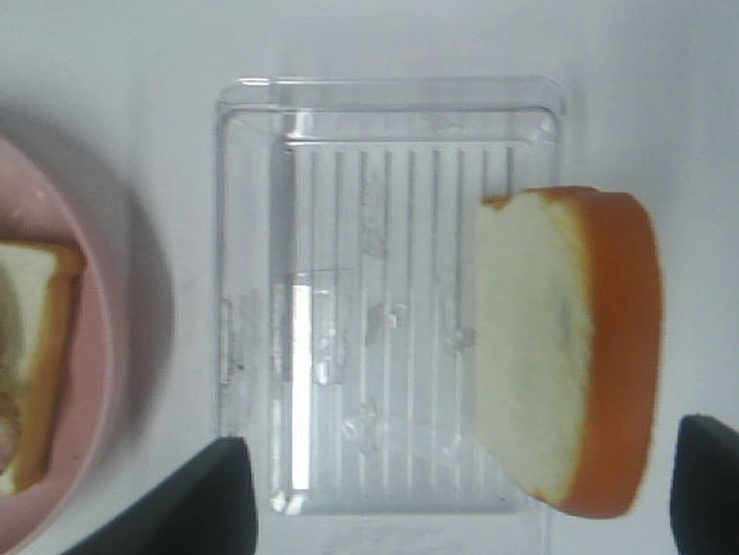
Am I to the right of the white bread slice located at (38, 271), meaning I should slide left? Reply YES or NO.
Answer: YES.
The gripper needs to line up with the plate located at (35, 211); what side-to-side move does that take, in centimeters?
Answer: left: 17.8
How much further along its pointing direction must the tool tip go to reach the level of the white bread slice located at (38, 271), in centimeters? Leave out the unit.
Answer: 18.6
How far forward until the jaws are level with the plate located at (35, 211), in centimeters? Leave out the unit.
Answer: 20.8
